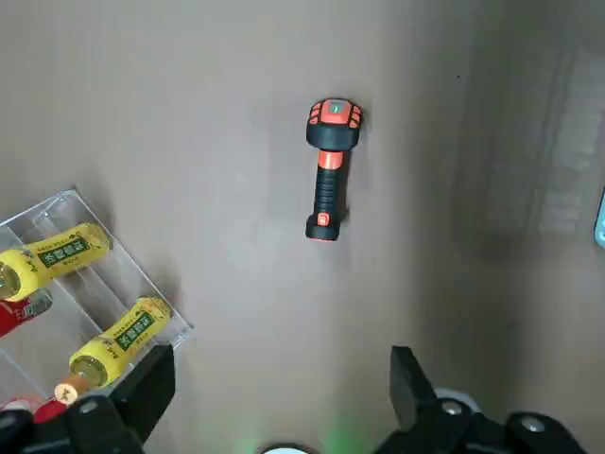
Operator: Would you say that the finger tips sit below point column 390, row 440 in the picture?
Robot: No
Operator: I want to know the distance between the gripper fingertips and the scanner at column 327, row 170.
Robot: Approx. 35.8 cm
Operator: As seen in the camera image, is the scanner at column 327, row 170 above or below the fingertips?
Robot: Above
